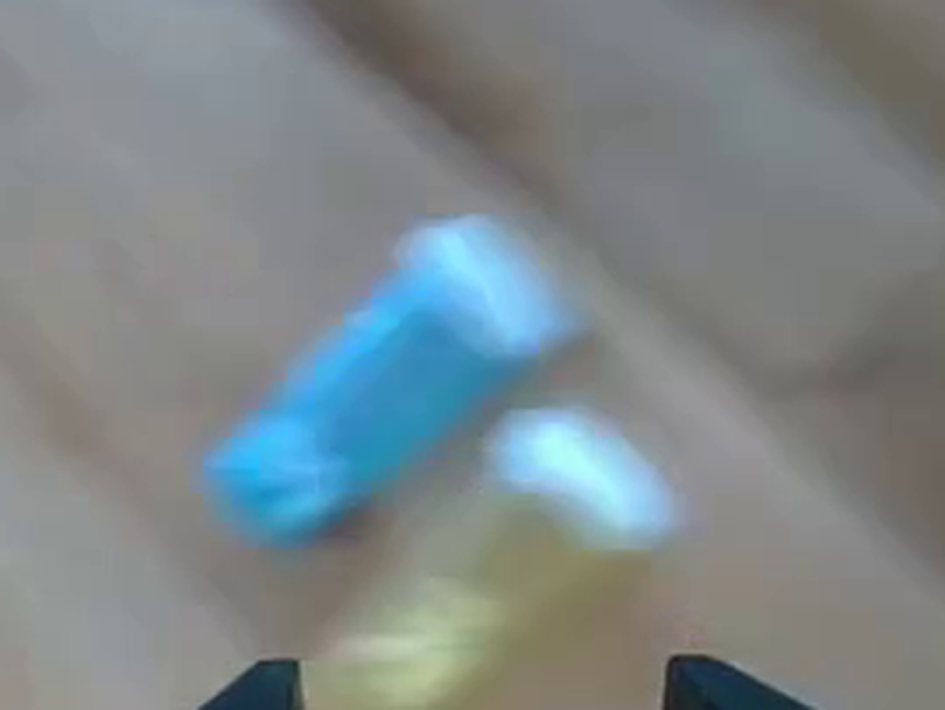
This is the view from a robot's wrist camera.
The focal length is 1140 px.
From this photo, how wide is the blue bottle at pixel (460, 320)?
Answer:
2.8 centimetres
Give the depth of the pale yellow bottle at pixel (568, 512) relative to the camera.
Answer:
18.0 centimetres
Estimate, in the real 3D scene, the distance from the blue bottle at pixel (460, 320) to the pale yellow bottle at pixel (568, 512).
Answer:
3.7 centimetres
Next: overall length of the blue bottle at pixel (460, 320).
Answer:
7.1 centimetres
